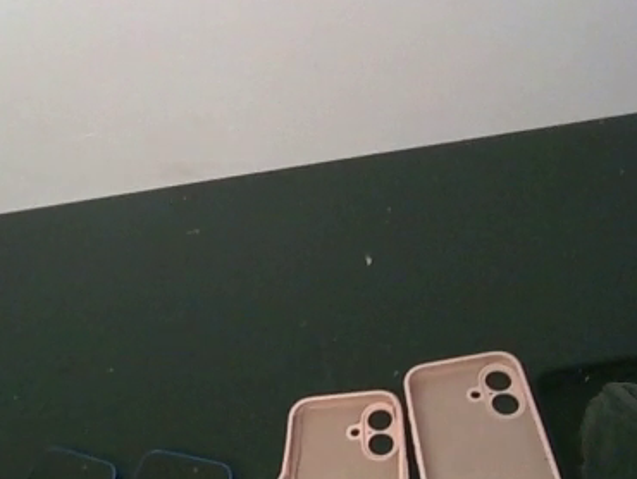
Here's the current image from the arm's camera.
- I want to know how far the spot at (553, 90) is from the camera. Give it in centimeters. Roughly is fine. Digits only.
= 60
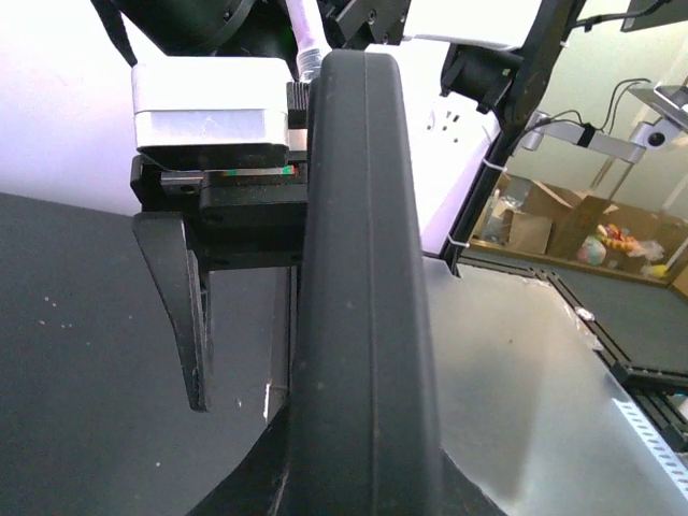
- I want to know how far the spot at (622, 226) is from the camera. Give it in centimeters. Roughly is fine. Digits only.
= 314
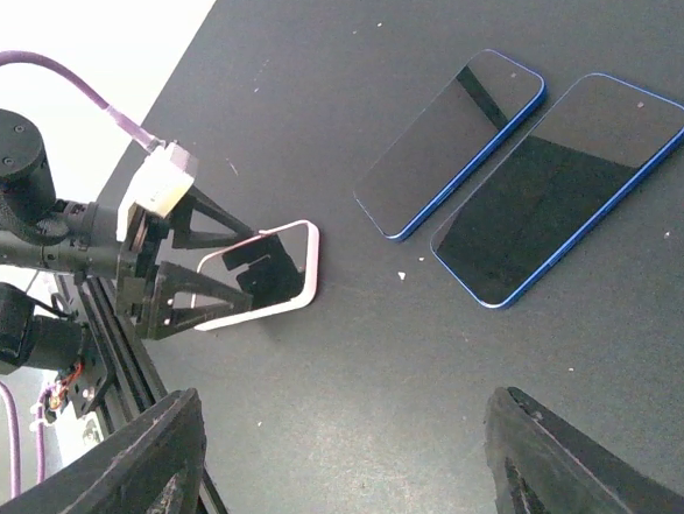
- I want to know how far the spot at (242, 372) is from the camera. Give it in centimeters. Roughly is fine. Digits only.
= 39
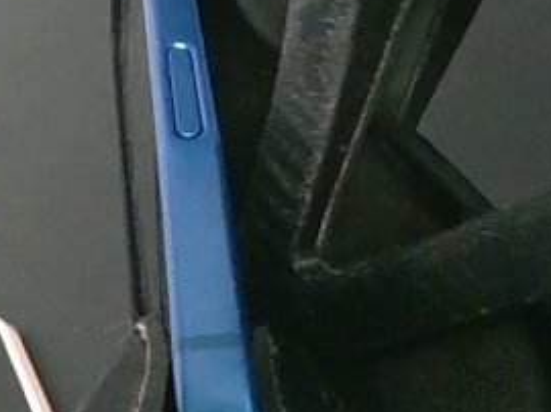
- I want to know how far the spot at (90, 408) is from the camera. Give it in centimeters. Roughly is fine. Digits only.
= 8
